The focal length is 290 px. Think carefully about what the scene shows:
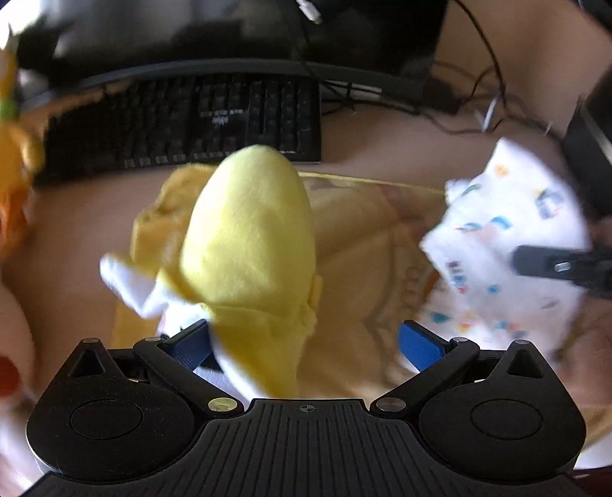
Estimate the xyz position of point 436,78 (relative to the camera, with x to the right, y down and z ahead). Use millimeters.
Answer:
(206, -277, 355)

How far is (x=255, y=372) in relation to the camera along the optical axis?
0.113 meters

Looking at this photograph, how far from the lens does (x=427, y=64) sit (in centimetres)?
22.3

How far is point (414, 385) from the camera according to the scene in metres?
0.069

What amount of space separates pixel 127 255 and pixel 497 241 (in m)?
0.314

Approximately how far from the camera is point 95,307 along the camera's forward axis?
0.723 ft

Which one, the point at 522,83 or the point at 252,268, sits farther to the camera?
the point at 522,83

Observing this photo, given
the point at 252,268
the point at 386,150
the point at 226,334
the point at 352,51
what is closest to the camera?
the point at 226,334

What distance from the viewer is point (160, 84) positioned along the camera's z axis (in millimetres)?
278

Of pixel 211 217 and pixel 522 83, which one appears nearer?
pixel 211 217

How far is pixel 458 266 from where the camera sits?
0.593ft

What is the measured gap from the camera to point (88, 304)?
0.221 m

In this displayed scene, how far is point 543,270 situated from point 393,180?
20.4 cm

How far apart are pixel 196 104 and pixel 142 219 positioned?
144 mm

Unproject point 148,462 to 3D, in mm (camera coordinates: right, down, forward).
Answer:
(-31, 42, 39)

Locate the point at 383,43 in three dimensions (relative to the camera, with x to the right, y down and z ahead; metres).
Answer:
(0.074, -0.202, 0.213)

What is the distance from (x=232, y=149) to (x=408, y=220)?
19.8cm

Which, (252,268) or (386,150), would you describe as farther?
(386,150)

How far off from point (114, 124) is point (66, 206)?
4.73 inches

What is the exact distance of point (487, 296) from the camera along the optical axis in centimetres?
16.4

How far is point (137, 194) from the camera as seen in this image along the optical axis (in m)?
0.274

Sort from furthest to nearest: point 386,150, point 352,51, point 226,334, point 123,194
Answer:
point 386,150
point 123,194
point 352,51
point 226,334

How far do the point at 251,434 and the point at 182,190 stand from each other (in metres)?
0.272
